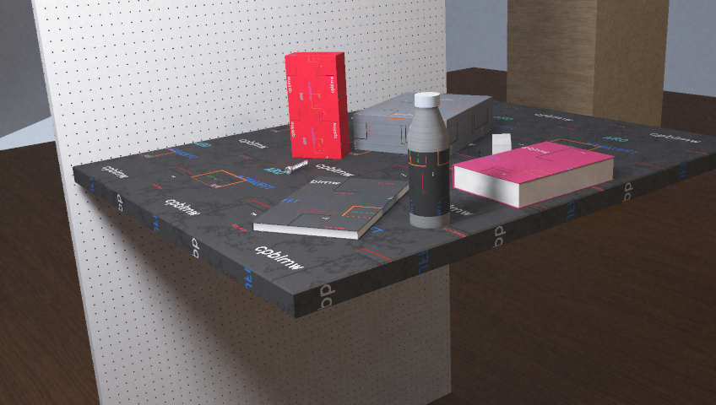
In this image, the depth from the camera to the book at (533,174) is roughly 1.05m.
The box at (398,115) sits 1.31m from the camera.
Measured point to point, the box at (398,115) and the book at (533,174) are 0.33m apart.
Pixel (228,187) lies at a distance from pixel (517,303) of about 1.61m.
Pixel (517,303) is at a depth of 2.59m.
